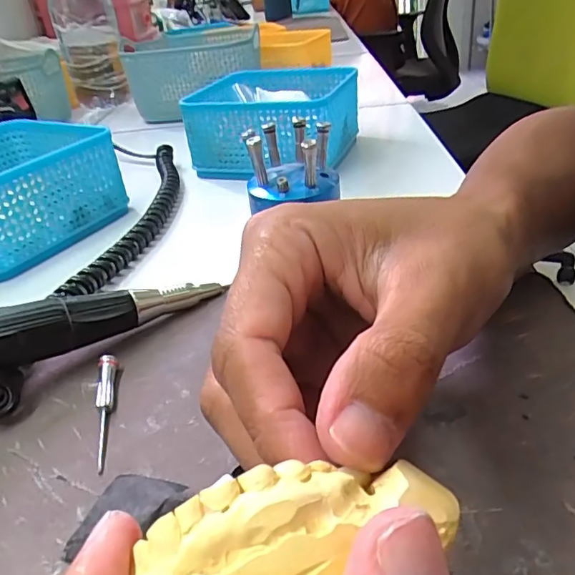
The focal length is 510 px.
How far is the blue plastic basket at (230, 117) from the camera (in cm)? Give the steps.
Opposite edges: (184, 128), (357, 117)
Physical size across the line of sight ≈ 15.8 cm
Size in pixels = √((357 − 184)² + (128 − 117)²) = 173 px
Depth = focal length × physical size / size in pixels = 510 × 15.8 / 173 = 46.6 cm
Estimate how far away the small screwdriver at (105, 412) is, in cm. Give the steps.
Opposite edges: (109, 355), (100, 476)
Physical size across the line of sight ≈ 5.0 cm
Size in pixels = √((109 − 100)² + (476 − 355)²) = 121 px
Depth = focal length × physical size / size in pixels = 510 × 5.0 / 121 = 21.1 cm
